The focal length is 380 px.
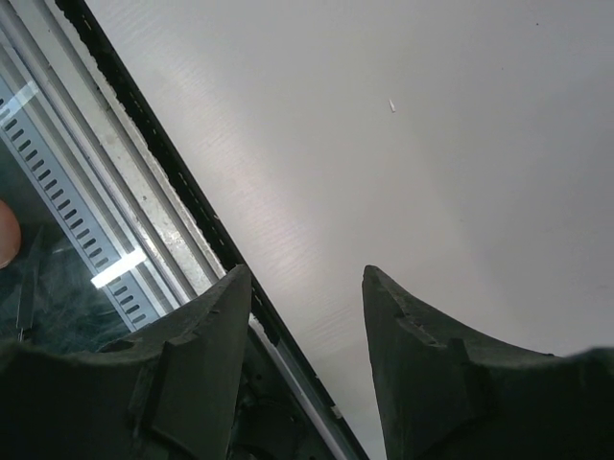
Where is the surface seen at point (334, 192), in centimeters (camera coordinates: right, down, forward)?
(2.1, -3.2, 31.8)

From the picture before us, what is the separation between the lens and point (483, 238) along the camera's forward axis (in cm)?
30.5

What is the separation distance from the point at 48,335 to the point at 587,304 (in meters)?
0.518

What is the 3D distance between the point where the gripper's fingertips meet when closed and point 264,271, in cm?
20.0

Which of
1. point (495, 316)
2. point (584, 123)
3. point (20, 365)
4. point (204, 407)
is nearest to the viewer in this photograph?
point (20, 365)

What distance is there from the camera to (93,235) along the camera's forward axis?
0.364m

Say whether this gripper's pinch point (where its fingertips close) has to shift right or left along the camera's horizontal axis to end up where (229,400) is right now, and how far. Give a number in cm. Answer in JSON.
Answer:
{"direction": "left", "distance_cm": 2.1}

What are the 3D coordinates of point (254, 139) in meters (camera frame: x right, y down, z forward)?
(-0.047, -0.077, 0.320)

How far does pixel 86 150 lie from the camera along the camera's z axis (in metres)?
0.347

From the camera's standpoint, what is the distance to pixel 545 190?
28.9cm

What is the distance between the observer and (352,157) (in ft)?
1.015

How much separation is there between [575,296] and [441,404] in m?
0.308

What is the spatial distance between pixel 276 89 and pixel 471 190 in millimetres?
178

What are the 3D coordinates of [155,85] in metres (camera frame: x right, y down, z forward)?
(-0.135, -0.126, 0.325)

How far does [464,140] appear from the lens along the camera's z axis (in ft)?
0.956

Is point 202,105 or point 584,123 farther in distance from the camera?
point 202,105

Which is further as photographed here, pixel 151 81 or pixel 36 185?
pixel 36 185

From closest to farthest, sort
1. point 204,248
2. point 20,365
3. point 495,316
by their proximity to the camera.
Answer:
point 20,365 → point 495,316 → point 204,248

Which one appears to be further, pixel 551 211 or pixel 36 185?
pixel 36 185

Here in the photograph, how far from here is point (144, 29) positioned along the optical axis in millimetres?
316

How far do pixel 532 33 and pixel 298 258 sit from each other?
0.818 ft

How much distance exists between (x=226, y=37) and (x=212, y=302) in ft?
0.899

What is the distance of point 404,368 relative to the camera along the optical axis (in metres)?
0.086

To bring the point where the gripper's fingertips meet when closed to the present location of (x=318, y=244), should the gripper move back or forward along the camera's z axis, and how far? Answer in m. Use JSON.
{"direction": "forward", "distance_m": 0.181}

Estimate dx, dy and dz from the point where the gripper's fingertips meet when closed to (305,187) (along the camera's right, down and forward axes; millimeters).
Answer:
(-2, -53, 172)

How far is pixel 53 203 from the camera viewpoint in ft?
1.195

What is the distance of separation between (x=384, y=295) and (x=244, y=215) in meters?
0.243
